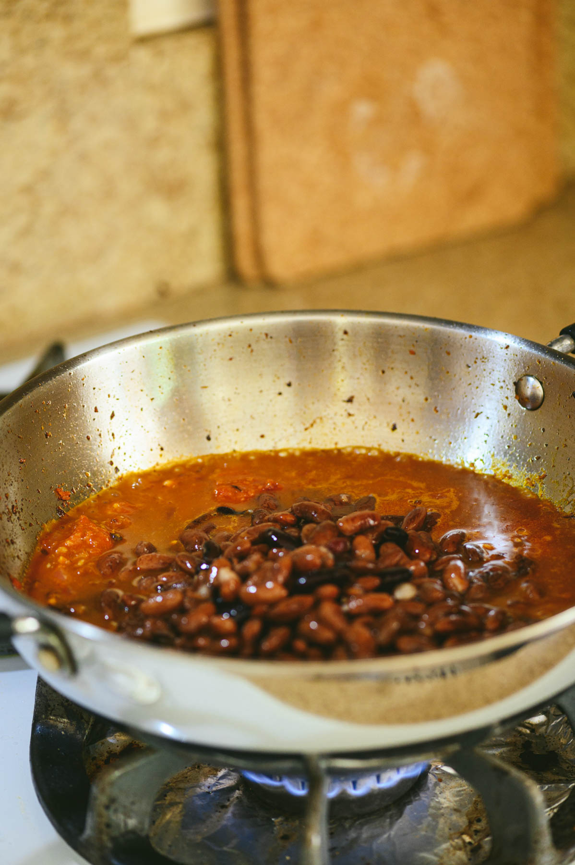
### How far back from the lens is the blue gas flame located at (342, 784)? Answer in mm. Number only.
593

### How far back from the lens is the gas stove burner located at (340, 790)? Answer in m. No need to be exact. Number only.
0.59

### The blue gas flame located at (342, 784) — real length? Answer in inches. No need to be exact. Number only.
3

